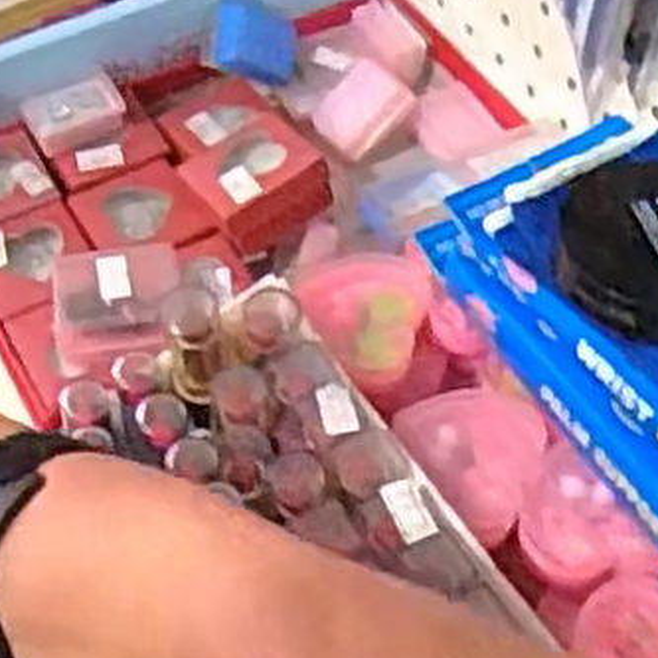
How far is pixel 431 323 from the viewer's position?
20.76 inches

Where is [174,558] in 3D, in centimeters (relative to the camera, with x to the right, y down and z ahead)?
(-3.2, 4.7, 26.9)

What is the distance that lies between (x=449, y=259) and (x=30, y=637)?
0.885 feet

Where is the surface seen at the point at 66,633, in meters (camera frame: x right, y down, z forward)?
(-0.059, 0.068, 0.291)

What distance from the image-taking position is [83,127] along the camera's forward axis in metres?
0.60

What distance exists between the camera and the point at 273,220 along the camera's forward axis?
56.3cm

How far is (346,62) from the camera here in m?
0.65

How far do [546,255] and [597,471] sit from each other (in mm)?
77

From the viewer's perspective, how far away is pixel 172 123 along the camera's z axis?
0.61 m

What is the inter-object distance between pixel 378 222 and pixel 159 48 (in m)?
0.14

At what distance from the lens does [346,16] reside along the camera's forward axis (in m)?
0.66

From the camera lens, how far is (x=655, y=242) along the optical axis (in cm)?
45.3

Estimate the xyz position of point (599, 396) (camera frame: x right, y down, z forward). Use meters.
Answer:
(0.092, 0.022, 0.465)

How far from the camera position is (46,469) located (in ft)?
1.02

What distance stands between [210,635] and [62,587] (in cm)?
5.4

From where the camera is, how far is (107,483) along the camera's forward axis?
0.991 ft

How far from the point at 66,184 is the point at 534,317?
0.757 feet

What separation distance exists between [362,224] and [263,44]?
4.43 inches
